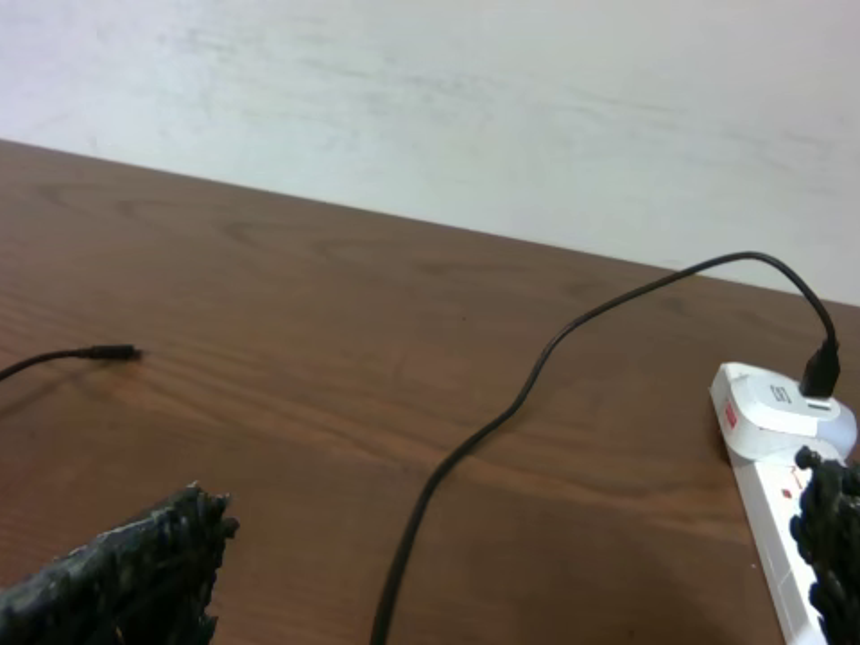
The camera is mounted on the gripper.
Is the gripper going to be short of the power strip even after moving 20 inches in the direction it points? Yes or no? No
Is the power strip left or right of the gripper, and by how much, in inches? Right by 6.0 inches
